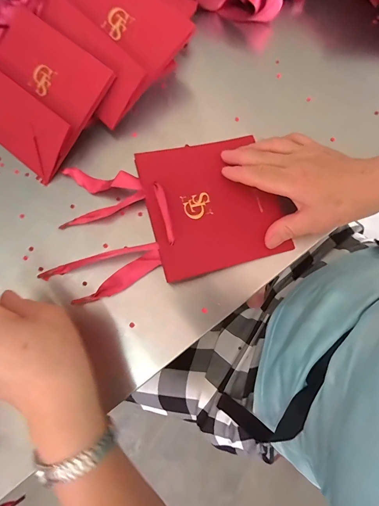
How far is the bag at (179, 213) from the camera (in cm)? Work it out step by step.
Edges: (45, 271), (282, 216)
Real span ≈ 25.8 cm
Span in pixels = √((282 - 45)² + (271 - 216)²) = 243 px
Focal length ≈ 280 px
Distance = focal length × real span / span in pixels = 280 × 25.8 / 243 = 29.7 cm
